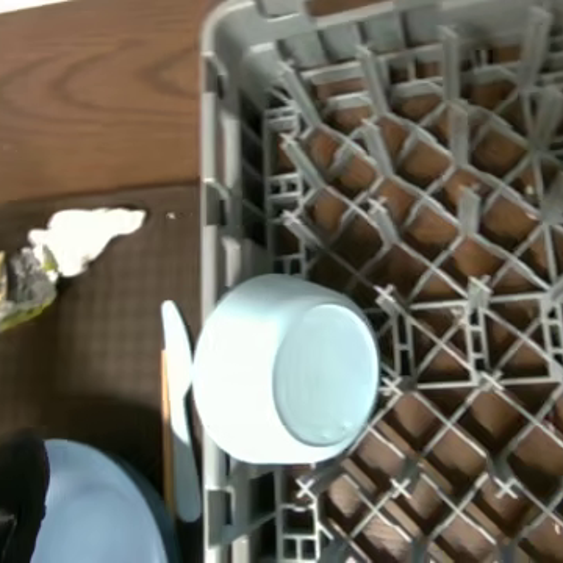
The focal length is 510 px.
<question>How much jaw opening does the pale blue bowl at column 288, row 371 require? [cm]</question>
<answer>11.0 cm</answer>
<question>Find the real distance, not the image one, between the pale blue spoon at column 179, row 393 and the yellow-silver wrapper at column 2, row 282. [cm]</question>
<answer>21.0 cm</answer>
